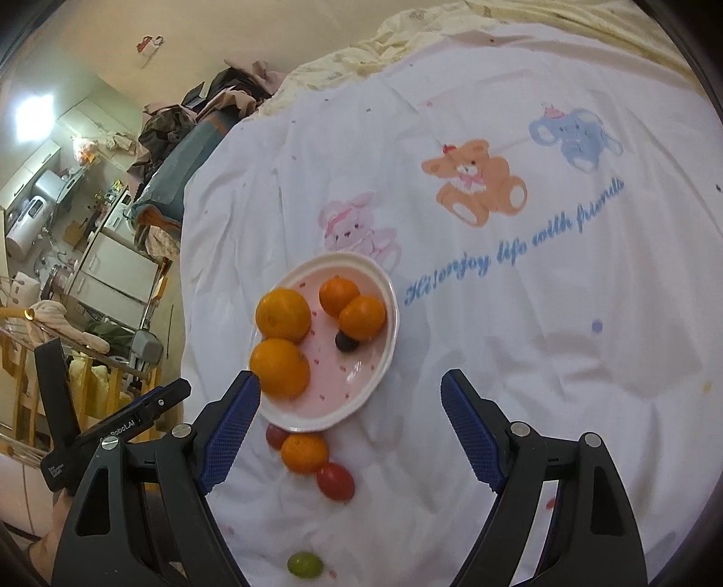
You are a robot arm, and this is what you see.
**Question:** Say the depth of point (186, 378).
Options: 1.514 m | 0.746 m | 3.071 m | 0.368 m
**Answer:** 0.368 m

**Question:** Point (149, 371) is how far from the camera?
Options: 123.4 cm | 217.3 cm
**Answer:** 123.4 cm

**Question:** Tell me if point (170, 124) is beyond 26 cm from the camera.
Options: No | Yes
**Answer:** Yes

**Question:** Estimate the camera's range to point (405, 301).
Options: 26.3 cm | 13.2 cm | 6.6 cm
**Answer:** 26.3 cm

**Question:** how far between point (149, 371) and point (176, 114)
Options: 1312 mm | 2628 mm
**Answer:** 1312 mm

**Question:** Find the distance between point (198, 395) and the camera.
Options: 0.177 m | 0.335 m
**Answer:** 0.335 m

